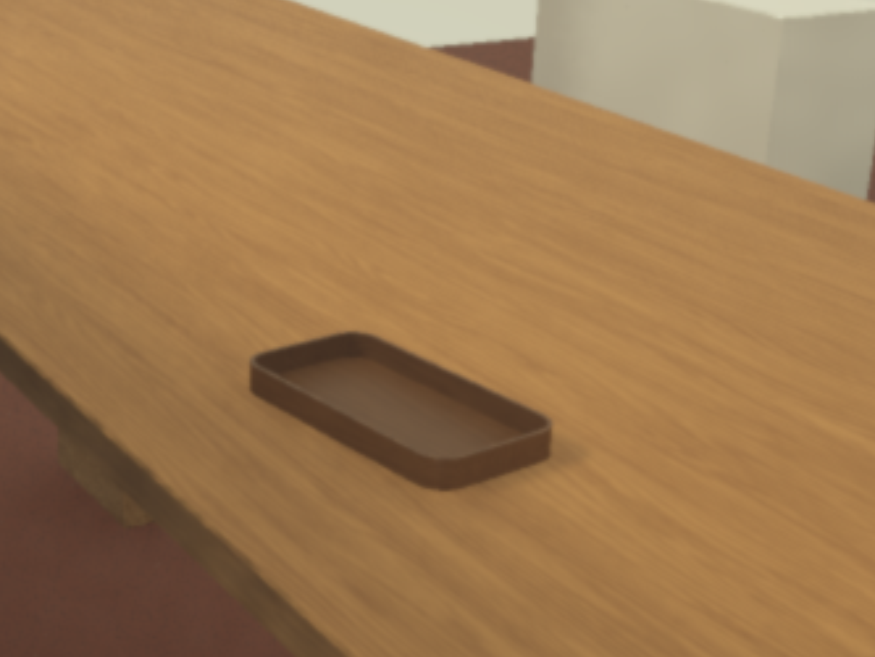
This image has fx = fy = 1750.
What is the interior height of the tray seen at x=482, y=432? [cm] 1.6
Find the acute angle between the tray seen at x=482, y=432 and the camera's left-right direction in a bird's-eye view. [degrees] 49
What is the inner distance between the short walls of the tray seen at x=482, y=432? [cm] 18.2
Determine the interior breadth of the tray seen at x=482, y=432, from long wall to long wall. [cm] 8.9
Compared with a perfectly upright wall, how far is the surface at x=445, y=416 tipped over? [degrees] 90
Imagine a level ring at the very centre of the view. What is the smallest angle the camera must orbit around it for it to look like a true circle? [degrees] 70
